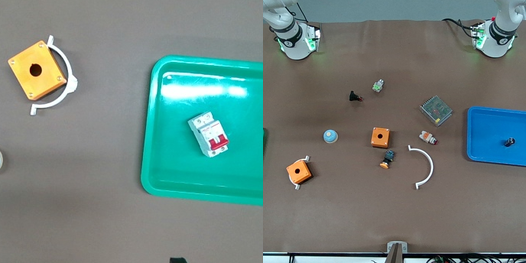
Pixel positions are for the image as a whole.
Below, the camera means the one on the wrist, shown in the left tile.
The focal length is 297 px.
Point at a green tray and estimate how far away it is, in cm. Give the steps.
Pixel: (161, 178)
Edge pixels: (231, 202), (244, 61)
Apparent span = sqrt((244 - 231)^2 + (202 - 61)^2) = 142 px
Actual span ≈ 26.1 cm
Distance = focal length * actual span / apparent span = 297 * 26.1 / 142 = 54.6 cm
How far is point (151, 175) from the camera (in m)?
0.580
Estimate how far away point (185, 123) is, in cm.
57.3
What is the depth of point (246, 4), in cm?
53.8
